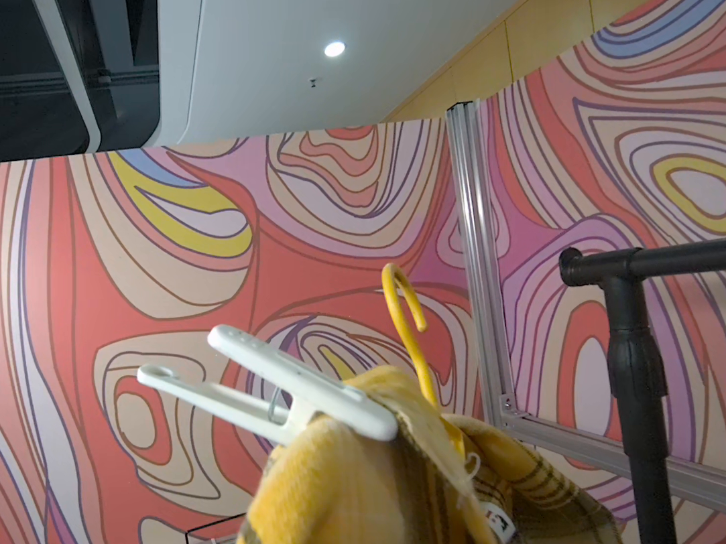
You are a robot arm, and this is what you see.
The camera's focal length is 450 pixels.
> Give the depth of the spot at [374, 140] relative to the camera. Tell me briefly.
The depth is 0.771 meters.
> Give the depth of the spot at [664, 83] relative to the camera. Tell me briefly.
The depth is 0.598 meters.
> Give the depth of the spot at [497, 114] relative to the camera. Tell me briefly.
The depth is 0.781 meters.
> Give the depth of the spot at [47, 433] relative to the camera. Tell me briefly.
The depth is 0.523 meters.
